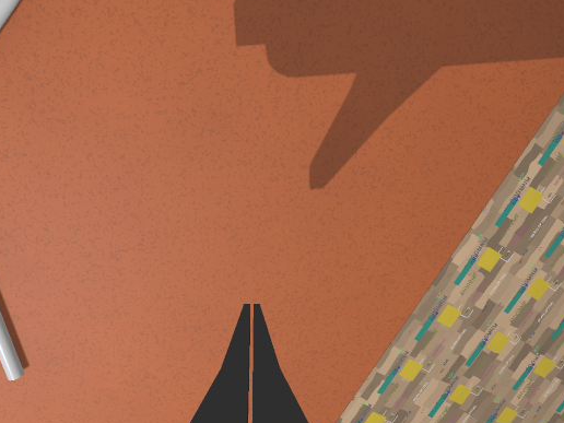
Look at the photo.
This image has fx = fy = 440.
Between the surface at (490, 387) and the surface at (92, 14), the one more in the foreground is the surface at (92, 14).
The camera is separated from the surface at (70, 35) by 0.170m.
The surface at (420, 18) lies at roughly 0.195m from the camera.
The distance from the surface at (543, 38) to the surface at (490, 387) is 1.155m.
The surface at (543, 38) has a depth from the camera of 0.209m.
